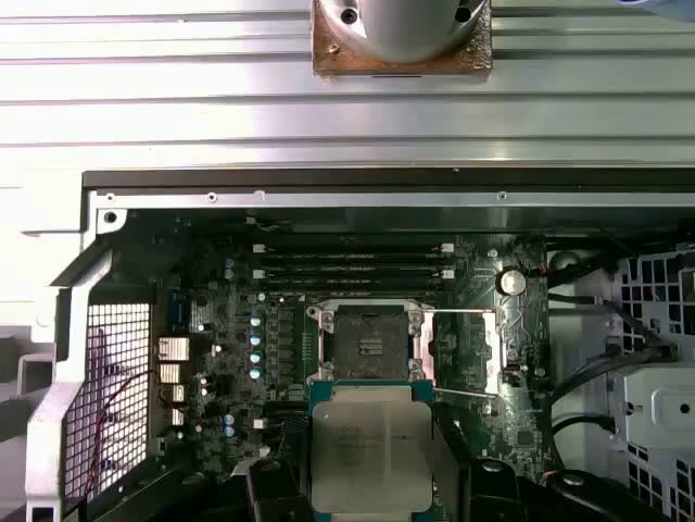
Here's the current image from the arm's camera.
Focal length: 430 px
Pixel (x=323, y=483) or the cpu cover located at (x=466, y=349), which one's closer?
Answer: pixel (x=323, y=483)
how much behind pixel (x=470, y=201) is pixel (x=445, y=324)
I need it in cm. Digits only.
Answer: 14.5
What's the range from the camera to pixel (x=103, y=107)? I need it in cm. Digits only.
Answer: 38.6
distance from camera to pixel (x=455, y=108)? I need it in cm. Digits only.
Answer: 37.9
how far between the cpu cover located at (x=466, y=349) and pixel (x=323, y=483)
I need it in cm. Digits only.
Answer: 22.1
Checking: how far is pixel (x=64, y=76) from my camera right now? I need it in cm. Digits only.
Answer: 38.8
Pixel (x=64, y=76) from pixel (x=584, y=284), distance? I need it in cm. Digits only.
Answer: 49.7
